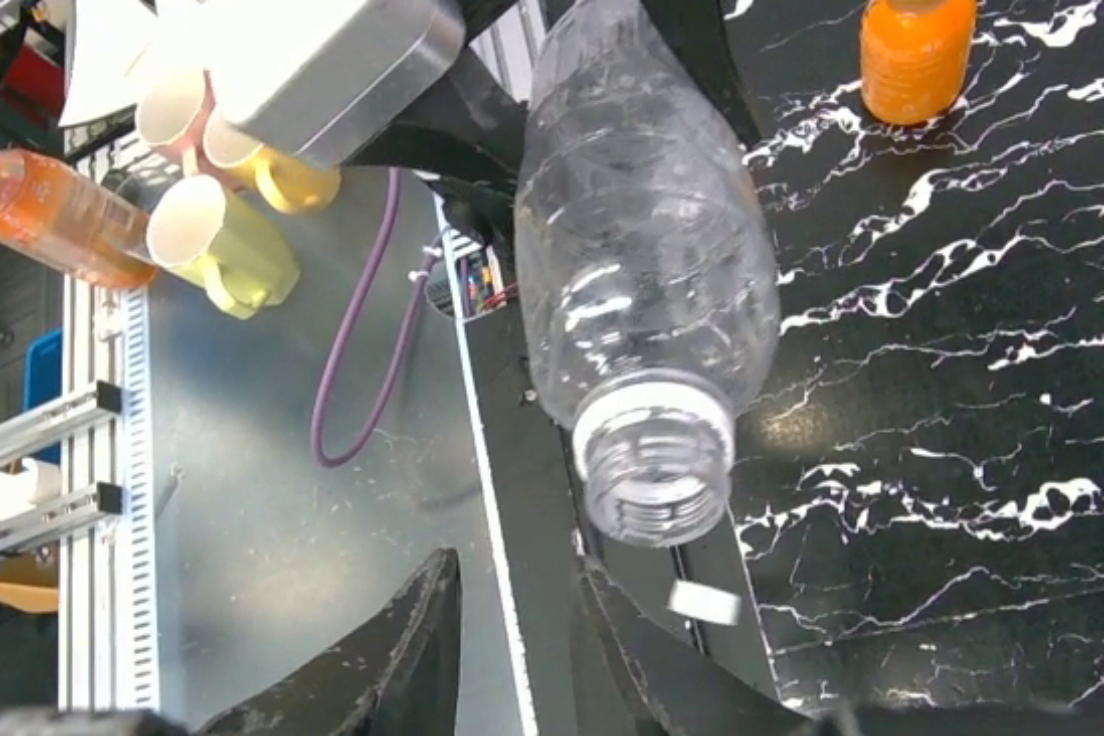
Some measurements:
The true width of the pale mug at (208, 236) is 8.0cm.
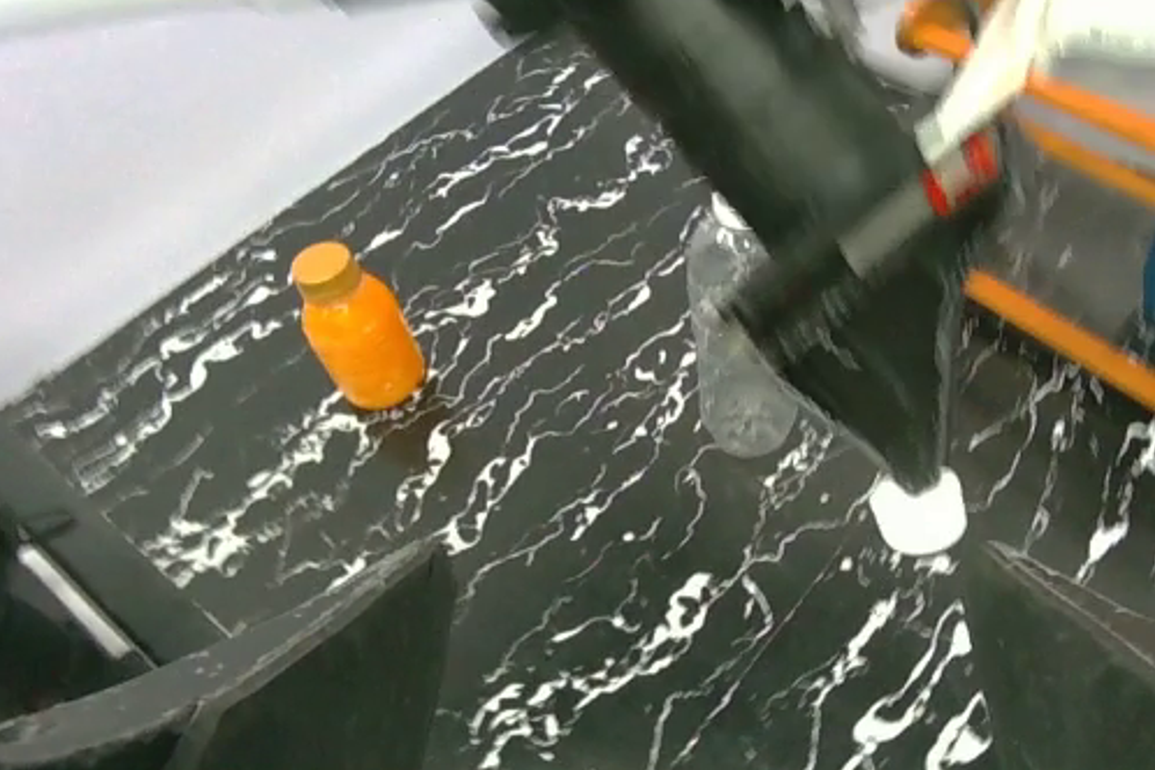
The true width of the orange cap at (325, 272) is 3.9cm.
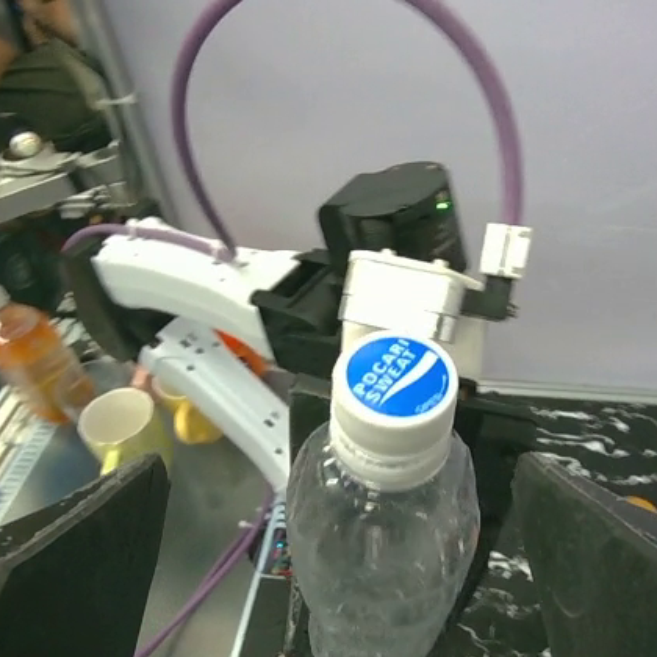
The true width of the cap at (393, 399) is 2.8cm.
